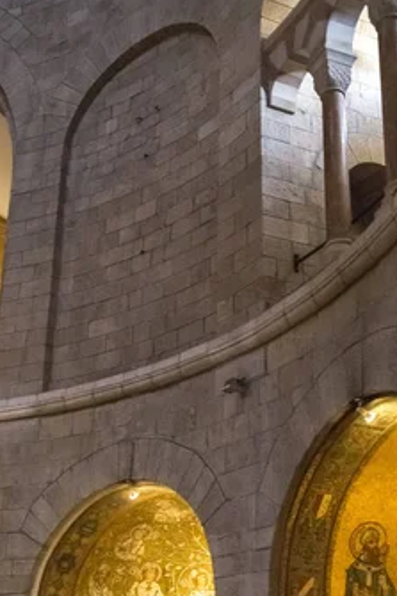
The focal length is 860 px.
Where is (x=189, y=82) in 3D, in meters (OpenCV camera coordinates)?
(-0.11, -2.88, 11.96)

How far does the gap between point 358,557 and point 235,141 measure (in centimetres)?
514

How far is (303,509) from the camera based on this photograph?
7740 mm

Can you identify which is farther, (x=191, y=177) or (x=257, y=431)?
(x=191, y=177)

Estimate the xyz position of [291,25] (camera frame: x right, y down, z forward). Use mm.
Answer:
(1052, -3060, 10072)

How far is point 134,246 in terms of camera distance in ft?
37.8

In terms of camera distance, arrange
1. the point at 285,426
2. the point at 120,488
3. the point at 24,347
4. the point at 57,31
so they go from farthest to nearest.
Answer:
the point at 57,31 → the point at 24,347 → the point at 120,488 → the point at 285,426

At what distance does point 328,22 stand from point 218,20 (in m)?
2.50

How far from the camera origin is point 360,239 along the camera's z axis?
7111mm

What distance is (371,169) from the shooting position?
34.4 feet

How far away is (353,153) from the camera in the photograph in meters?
10.5

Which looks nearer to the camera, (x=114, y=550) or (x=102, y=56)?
(x=114, y=550)

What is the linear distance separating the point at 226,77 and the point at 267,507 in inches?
224

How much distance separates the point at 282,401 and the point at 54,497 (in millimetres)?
3609

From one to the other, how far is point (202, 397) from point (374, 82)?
473 cm

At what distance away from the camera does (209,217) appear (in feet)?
35.0

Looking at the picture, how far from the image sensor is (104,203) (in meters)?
12.2

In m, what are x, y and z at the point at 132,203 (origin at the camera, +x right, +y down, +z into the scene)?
(-0.88, -1.26, 11.85)

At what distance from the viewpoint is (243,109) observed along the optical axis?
10.6 meters

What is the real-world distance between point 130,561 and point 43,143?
631 centimetres

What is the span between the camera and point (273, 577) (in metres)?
7.64

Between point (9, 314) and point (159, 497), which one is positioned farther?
point (9, 314)

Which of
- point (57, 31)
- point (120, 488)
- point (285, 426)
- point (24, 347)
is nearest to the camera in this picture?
point (285, 426)
